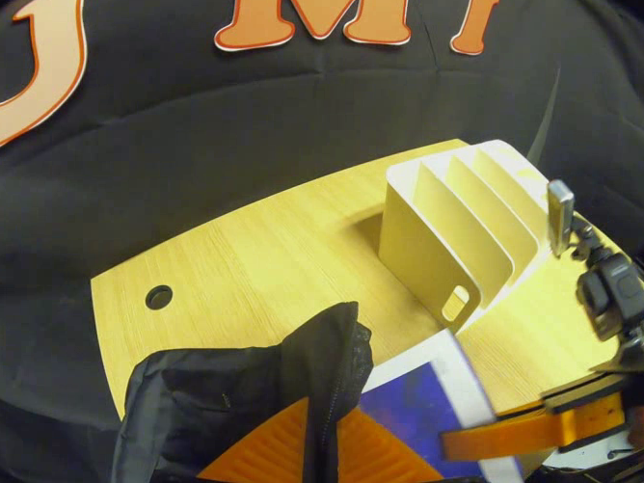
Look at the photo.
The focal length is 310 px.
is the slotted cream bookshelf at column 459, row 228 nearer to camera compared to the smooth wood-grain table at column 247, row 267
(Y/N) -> Y.
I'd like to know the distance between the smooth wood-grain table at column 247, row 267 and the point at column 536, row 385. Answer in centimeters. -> ~60 cm
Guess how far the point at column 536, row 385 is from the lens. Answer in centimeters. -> The camera is 39 cm from the point at column 536, row 385.
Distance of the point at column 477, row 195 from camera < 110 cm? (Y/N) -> Y.
